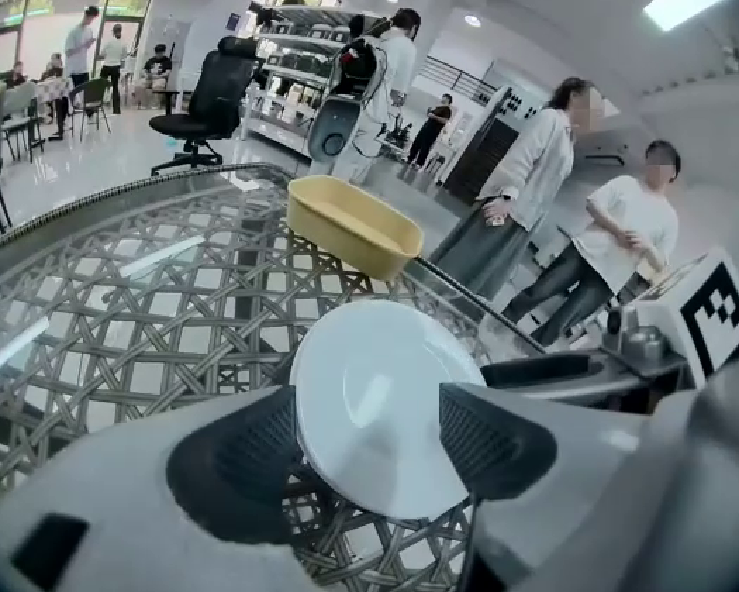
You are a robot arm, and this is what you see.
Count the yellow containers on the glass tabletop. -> There is one yellow container on the glass tabletop.
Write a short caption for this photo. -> Gripper holding a white plate over a woven glass-topped table
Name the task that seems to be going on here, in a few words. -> Picking up or placing a white plate
Depth reading at the point at <218, 190>? Tell me briefly. -> Its depth is about 0.230 m.
Which is the more faraway one, the point at <406, 361> or the plate seen at <379, 401>? Tell me briefly. -> The point at <406, 361> is the more distant one.
